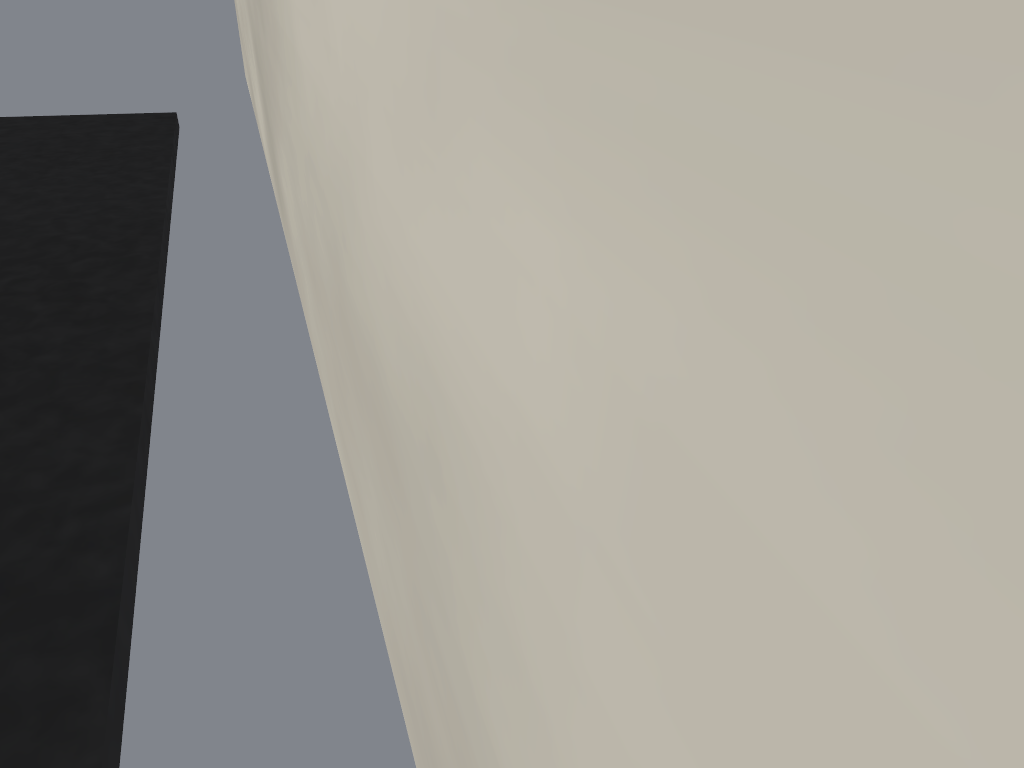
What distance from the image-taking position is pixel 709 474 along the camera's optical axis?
132mm

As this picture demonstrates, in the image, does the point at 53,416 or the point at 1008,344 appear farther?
the point at 53,416

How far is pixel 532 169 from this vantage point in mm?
191

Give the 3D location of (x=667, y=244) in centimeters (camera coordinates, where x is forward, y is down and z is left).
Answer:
(13.4, -2.6, -2.9)

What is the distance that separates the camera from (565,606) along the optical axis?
0.716 feet

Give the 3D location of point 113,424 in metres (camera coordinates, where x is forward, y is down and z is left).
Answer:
(0.991, 0.056, 0.554)

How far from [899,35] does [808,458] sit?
57mm

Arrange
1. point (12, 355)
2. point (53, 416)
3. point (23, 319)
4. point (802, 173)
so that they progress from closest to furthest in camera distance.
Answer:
point (802, 173)
point (53, 416)
point (12, 355)
point (23, 319)

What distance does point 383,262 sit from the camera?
44.1 cm

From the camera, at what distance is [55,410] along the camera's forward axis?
3.316ft

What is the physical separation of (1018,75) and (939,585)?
0.058 m

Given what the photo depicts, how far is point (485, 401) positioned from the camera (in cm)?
26.9

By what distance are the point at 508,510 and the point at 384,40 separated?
23.5 centimetres

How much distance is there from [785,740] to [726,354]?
0.219 ft

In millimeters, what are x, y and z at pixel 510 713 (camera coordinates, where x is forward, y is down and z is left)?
(304, 141, 1)

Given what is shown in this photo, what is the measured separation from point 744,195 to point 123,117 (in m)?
2.730

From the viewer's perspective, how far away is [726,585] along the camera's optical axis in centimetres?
13.2

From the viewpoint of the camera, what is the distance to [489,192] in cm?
22.8

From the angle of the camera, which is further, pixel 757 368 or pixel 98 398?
pixel 98 398

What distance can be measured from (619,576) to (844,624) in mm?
77

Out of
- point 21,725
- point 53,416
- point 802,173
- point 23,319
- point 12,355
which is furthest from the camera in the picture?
point 23,319

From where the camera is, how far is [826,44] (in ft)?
0.301

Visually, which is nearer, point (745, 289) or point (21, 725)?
point (745, 289)
